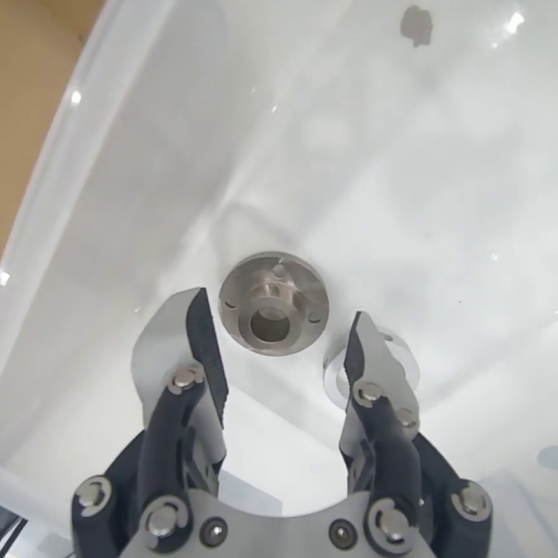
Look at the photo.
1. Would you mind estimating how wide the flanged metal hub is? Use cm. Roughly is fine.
5 centimetres
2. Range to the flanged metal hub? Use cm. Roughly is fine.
15 centimetres
